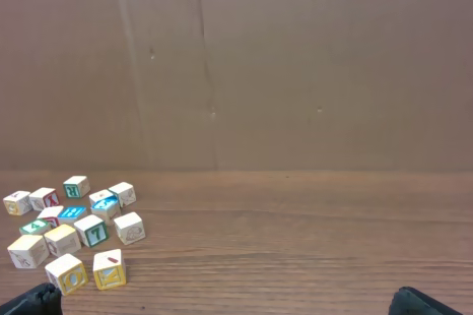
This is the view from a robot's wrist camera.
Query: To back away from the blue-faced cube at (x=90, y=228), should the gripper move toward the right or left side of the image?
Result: Right.
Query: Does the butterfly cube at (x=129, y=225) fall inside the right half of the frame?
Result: No.
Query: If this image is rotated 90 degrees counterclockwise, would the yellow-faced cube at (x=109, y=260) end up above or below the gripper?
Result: Below.
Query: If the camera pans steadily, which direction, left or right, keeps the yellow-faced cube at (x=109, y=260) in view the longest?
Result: Left.
